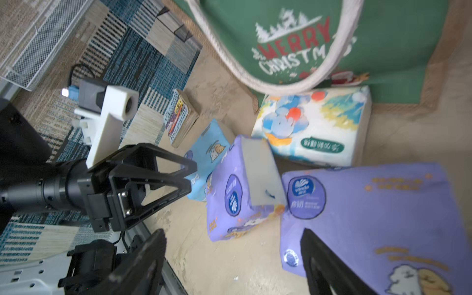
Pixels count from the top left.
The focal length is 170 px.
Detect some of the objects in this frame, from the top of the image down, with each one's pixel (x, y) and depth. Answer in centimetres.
patterned rug: [118, 40]; 58.9 cm
green christmas bag: [402, 50]; 15.4 cm
small colorful box: [324, 127]; 19.4 cm
blue tissue pack: [208, 150]; 32.5 cm
purple tissue pack: [244, 191]; 18.2 cm
purple tissue pack: [400, 228]; 12.9 cm

